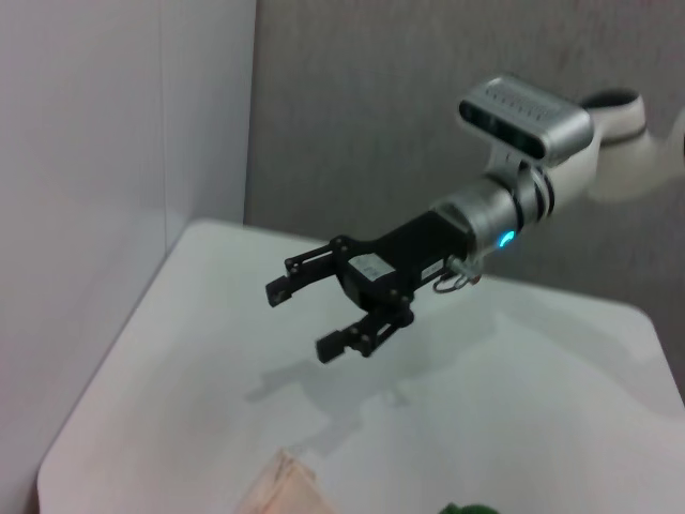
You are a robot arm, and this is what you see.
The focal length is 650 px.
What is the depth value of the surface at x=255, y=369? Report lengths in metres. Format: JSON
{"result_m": 0.631}
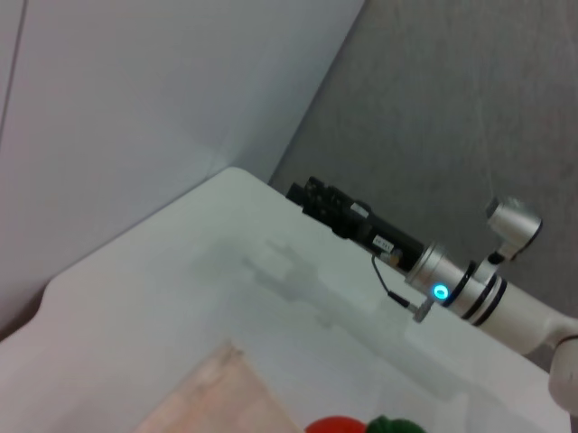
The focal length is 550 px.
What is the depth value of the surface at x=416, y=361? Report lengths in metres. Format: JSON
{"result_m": 0.663}
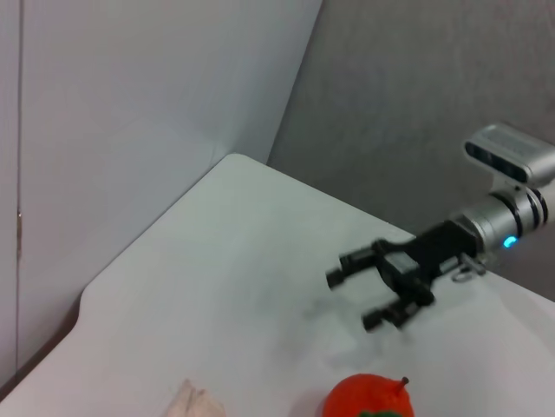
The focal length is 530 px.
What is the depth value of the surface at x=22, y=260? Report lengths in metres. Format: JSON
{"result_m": 0.427}
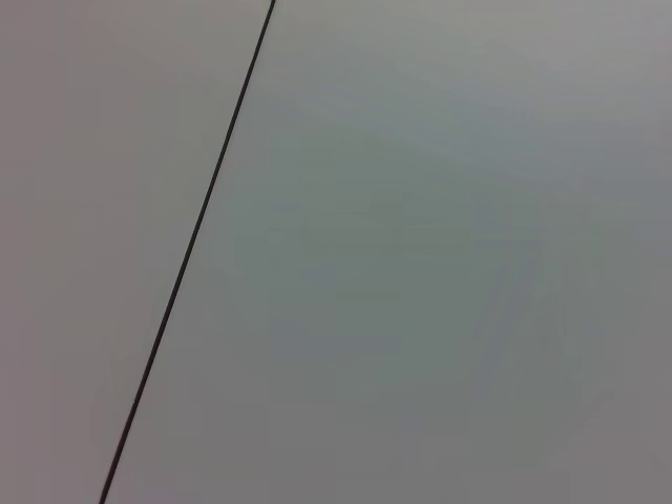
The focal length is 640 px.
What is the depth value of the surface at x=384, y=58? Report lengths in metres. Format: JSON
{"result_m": 0.440}
